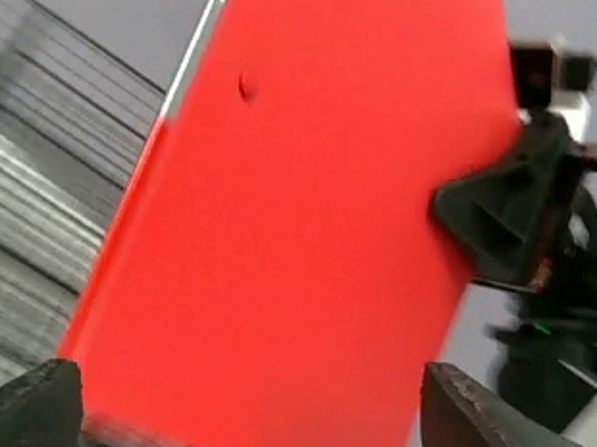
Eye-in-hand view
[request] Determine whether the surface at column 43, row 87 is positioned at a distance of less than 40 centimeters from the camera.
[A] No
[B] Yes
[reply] A
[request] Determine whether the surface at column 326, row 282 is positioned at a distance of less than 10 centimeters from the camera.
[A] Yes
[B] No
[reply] B
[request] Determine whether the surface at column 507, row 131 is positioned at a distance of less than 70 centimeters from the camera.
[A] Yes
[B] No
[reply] A
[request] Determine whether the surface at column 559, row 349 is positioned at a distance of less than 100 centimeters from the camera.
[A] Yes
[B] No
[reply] A
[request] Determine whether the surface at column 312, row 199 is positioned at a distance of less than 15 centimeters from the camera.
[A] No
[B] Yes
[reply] A
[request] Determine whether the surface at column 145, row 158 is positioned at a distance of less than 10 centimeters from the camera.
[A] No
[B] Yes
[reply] A
